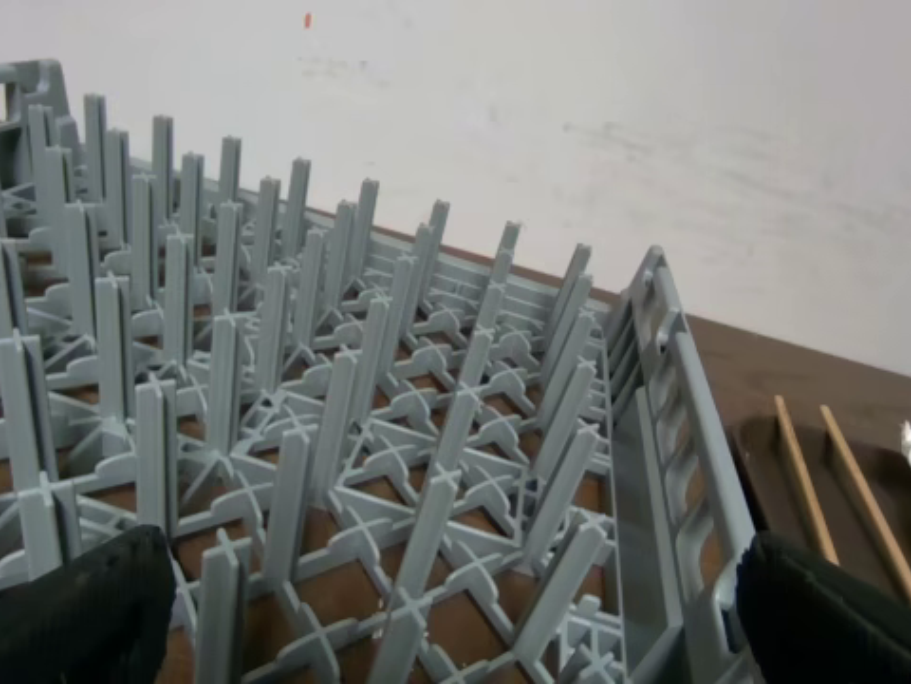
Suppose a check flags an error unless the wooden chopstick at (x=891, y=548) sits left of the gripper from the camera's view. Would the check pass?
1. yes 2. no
2.
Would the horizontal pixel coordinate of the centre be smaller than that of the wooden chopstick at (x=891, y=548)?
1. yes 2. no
1.
